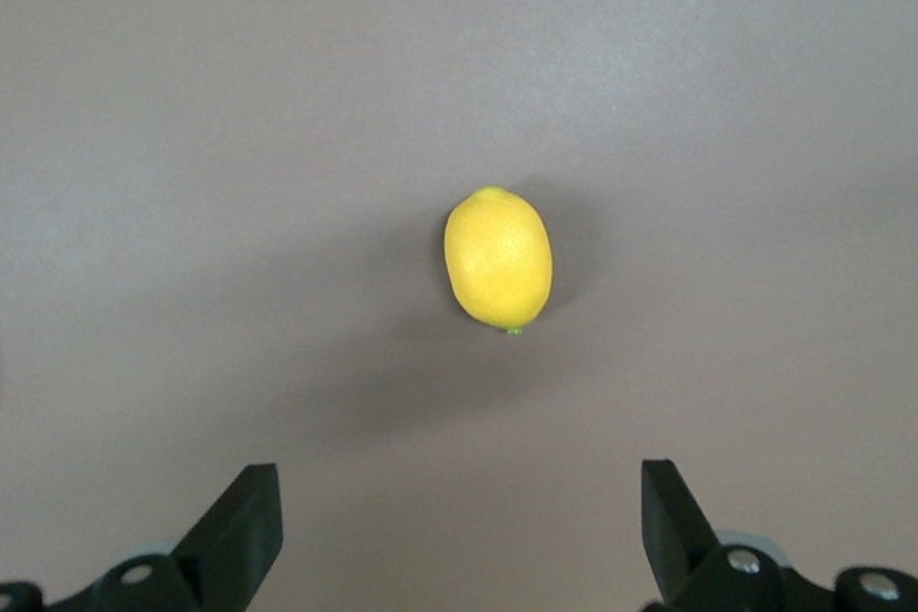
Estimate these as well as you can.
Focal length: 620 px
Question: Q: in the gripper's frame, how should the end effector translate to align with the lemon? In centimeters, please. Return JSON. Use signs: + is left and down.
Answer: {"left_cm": -0.9, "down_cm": -4.3}

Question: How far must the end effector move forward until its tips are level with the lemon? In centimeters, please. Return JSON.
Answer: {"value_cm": 19.9}

